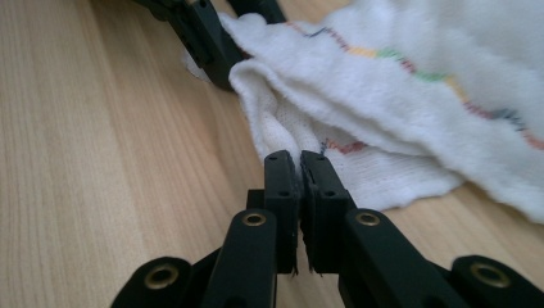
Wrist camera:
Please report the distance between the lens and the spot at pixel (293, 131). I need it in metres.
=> About 0.105 metres.
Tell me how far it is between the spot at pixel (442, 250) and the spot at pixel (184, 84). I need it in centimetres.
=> About 14.2 centimetres.
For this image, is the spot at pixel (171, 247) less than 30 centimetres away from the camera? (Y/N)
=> Y.
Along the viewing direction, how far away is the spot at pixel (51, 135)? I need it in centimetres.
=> About 12.4 centimetres.
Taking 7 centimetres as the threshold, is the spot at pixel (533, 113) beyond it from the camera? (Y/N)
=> Y.
